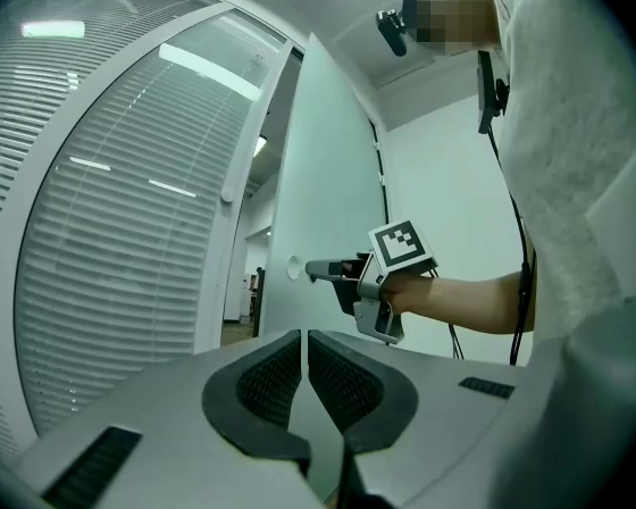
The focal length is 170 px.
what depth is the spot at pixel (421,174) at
1.114 metres
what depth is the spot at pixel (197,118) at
0.290 metres
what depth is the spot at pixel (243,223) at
3.726 metres
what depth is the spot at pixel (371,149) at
1.027 metres
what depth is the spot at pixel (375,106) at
1.329 metres
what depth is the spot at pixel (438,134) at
1.030 metres
